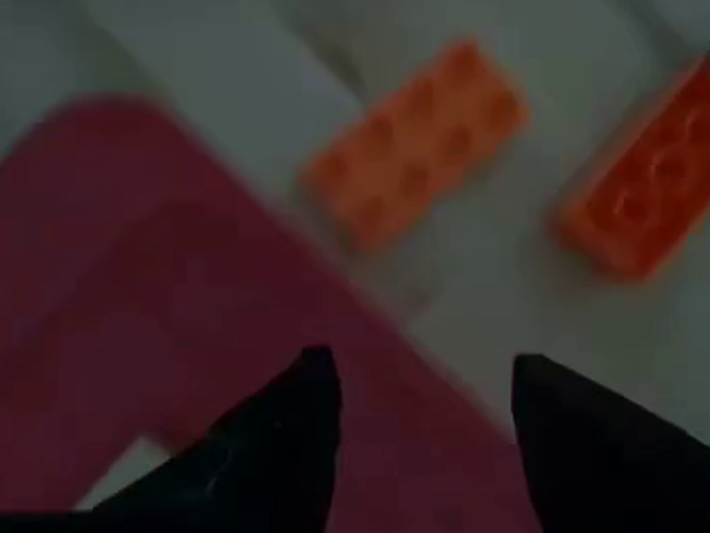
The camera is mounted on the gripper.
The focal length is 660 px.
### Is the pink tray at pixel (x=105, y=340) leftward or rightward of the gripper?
Left.

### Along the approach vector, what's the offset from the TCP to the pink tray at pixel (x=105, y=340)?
~81 mm.

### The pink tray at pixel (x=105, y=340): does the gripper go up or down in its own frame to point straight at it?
Down.

